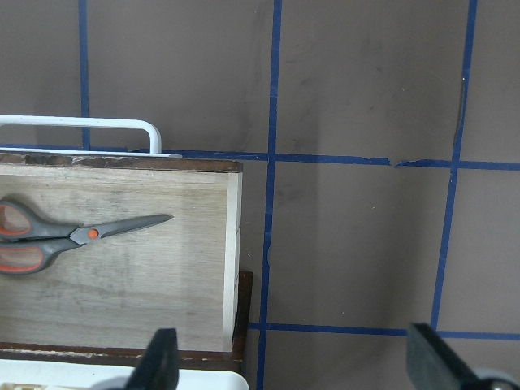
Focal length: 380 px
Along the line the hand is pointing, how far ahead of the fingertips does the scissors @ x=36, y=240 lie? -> 21.7 centimeters
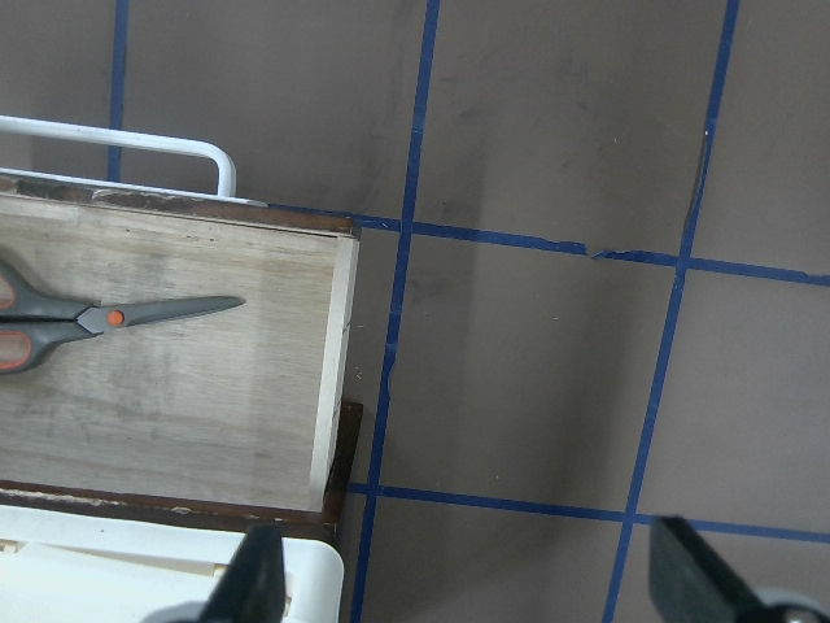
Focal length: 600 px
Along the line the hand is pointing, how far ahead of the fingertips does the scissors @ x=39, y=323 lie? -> 21.9 centimeters
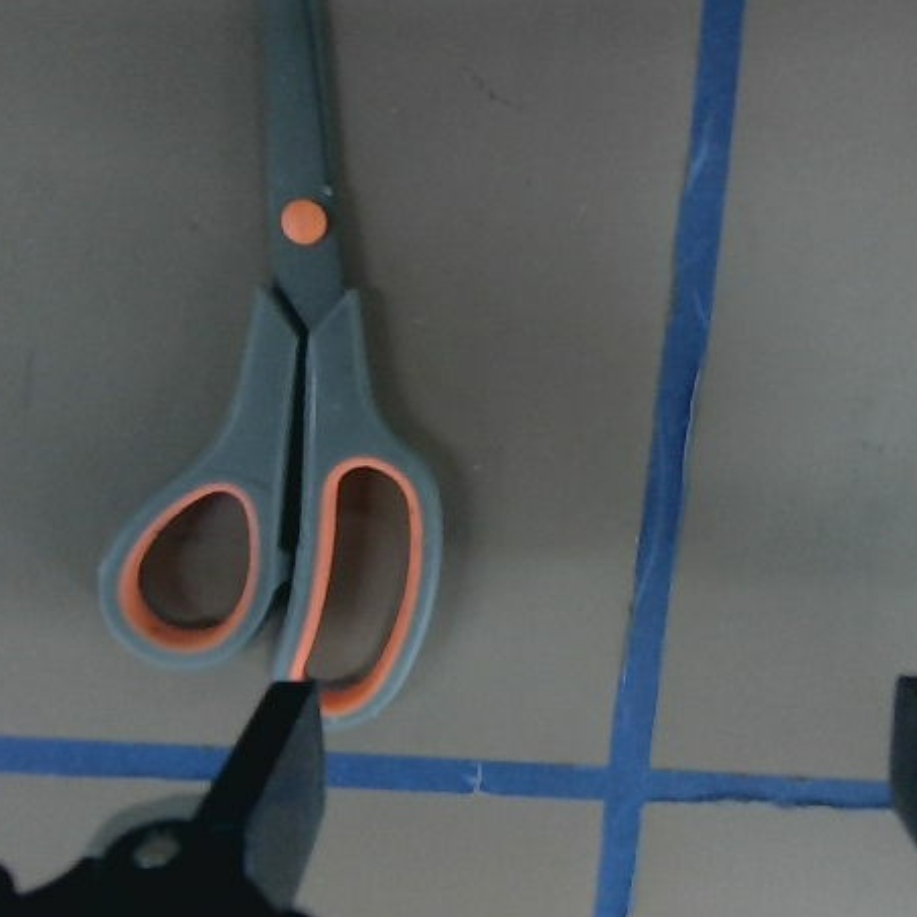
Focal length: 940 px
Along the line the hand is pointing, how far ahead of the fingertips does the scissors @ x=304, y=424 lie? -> 4.9 centimeters
